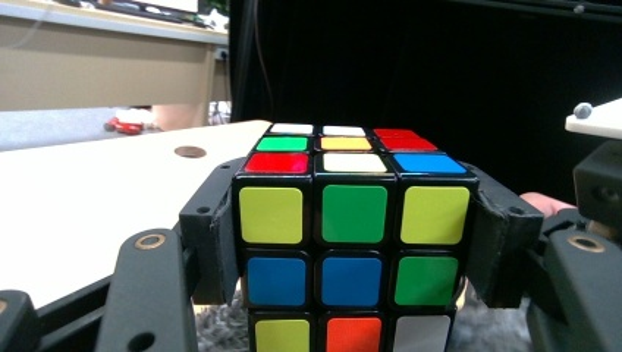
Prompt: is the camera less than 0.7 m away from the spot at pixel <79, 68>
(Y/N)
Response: N

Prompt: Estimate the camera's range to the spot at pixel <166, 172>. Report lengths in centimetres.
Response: 41.2 cm

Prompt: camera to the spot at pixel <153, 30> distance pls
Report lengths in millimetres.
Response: 1505 mm

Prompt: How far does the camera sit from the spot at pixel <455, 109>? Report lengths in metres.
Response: 1.111 m

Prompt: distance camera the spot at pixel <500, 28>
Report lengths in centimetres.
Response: 98.1 cm

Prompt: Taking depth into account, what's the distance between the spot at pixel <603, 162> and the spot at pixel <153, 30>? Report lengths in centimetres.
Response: 176.8 cm

